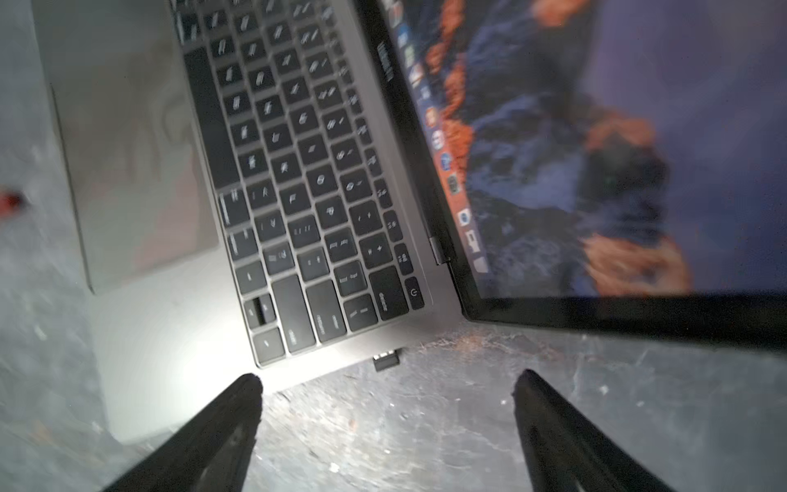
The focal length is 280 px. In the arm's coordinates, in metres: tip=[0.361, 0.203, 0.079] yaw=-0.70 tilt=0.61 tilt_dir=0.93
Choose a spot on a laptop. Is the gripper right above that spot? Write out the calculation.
Laptop: pixel (348, 175)
Where the gripper would land: (393, 348)
Gap right in the picture ≈ -0.028 m
Gap up in the picture ≈ 0.097 m
Picture right, in the arm's axes = (cos(yaw), sin(yaw)) = (cos(-0.70), sin(-0.70)) = (0.765, -0.644)
Picture up, in the arm's axes = (-sin(yaw), cos(yaw)) = (0.644, 0.765)
Move = gap right × picture right + gap up × picture up = -0.028 × (0.765, -0.644) + 0.097 × (0.644, 0.765) = (0.041, 0.092) m
Goal = tip + move = (0.361, 0.203) + (0.041, 0.092) = (0.402, 0.295) m
Length of the move = √(0.041² + 0.092²) = 0.101 m
Lined up (within 0.02 m)? 0.101 ≥ 0.02, so no
